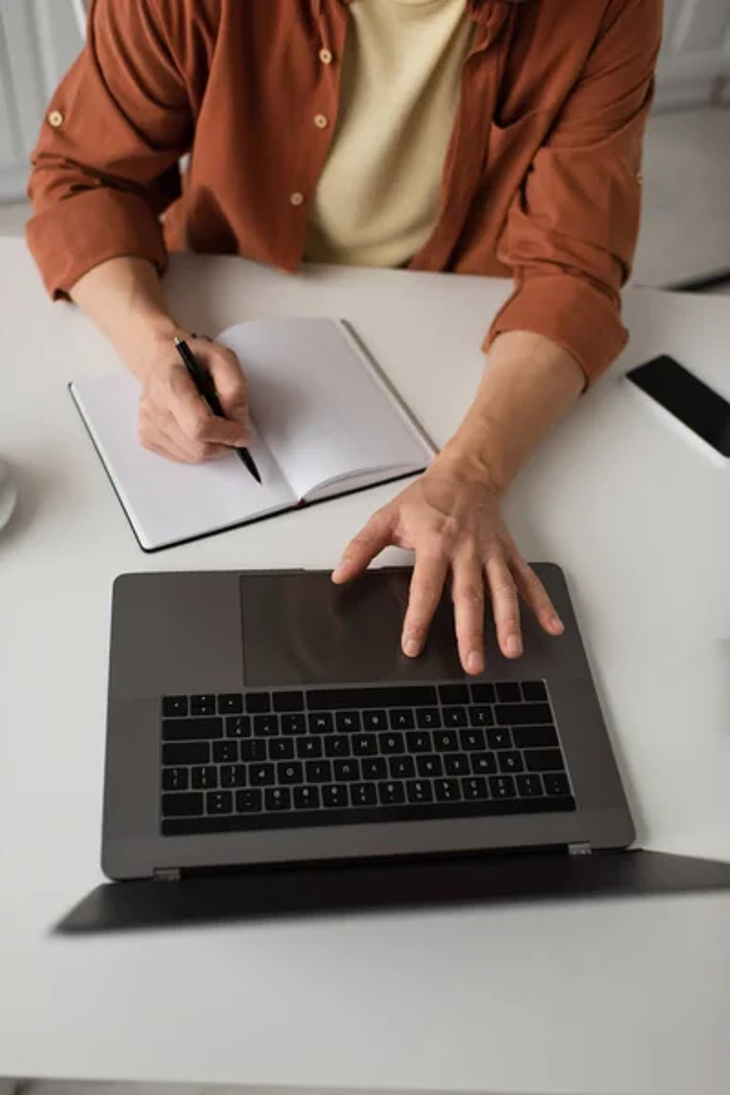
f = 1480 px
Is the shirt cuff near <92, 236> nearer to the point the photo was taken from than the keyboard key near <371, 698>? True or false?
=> False
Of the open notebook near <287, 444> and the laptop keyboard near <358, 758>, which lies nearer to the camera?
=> The laptop keyboard
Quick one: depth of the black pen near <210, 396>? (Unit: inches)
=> 47.2 in
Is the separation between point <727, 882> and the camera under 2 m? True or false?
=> True
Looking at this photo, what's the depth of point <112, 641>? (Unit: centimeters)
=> 107.8 cm
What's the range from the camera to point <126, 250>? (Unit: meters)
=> 1.320 m
